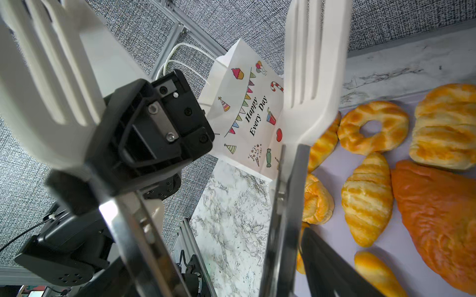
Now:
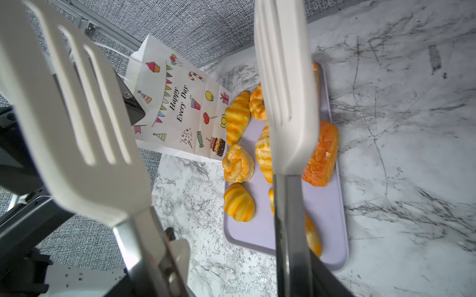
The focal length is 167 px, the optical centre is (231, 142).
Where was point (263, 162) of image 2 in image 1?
[354, 213]
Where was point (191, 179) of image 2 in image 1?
[246, 193]
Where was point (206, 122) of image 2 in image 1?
[278, 140]
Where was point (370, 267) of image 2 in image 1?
out of view
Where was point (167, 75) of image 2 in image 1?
[249, 83]
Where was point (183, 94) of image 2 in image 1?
[261, 106]
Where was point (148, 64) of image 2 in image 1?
[233, 70]
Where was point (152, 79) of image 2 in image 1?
[234, 86]
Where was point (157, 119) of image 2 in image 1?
[231, 130]
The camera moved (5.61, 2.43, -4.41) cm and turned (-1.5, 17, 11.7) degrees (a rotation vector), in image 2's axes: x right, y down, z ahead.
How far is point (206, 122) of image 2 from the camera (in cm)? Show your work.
In image 1: (278, 140)
Lens distortion: small
With the camera's turn undone = (278, 140) rotated by (1.5, -17, -11.7) degrees = (226, 132)
Parallax in x = 226 - 206 = 20 px
Pixels from centre = 226 - 231 = -5 px
Depth = (focal length · move right - pixels from centre · move ahead) / parallax = (167 · 5.61 - (-5) · (-4.41)) / 20 = (936.87 - 22.05) / 20 = 914.82 / 20 = 45.7 cm
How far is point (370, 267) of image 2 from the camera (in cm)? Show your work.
In image 1: out of view, so can't triangulate
Depth by eye ≈ 24.2 cm
